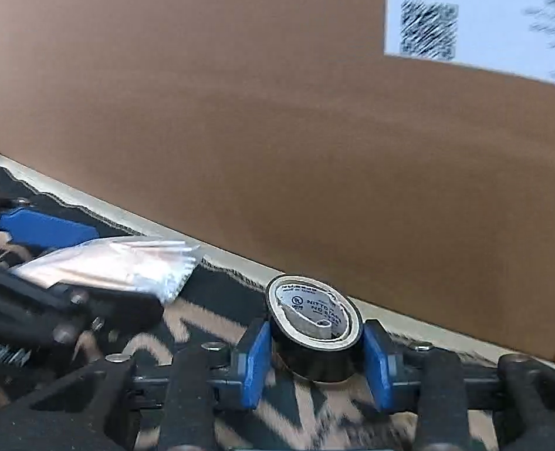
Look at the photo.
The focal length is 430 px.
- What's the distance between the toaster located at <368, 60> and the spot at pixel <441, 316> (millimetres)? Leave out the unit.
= toaster not visible
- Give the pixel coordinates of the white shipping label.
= <506, 13>
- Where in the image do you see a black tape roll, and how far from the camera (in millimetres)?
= <315, 333>, 135 mm
